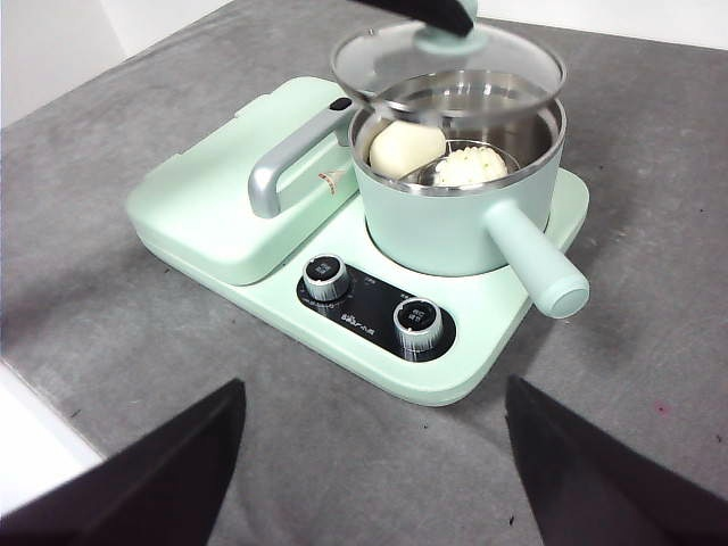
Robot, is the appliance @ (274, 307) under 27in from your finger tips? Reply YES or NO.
YES.
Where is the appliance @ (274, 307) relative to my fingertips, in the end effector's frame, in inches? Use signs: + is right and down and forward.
(-3.0, 3.8, 10.0)
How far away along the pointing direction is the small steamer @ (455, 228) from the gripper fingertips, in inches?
9.3
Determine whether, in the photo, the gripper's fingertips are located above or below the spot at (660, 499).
Above.
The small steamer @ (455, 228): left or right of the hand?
right
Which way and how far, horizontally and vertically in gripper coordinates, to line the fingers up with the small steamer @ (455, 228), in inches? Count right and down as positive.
(2.2, 1.1)
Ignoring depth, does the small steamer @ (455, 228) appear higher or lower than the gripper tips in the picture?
Higher.
